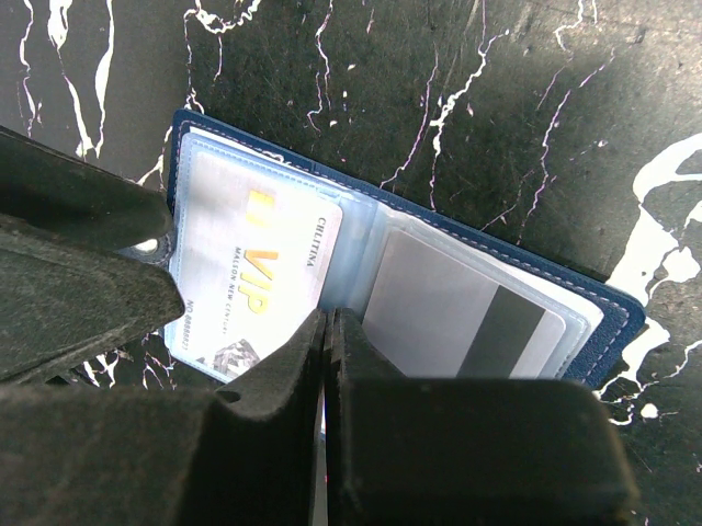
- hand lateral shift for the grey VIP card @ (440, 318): right: 35 millimeters
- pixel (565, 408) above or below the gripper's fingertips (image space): below
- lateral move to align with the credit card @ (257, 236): left: 24 millimeters
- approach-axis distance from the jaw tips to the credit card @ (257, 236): 20 millimeters
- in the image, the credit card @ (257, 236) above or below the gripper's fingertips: above
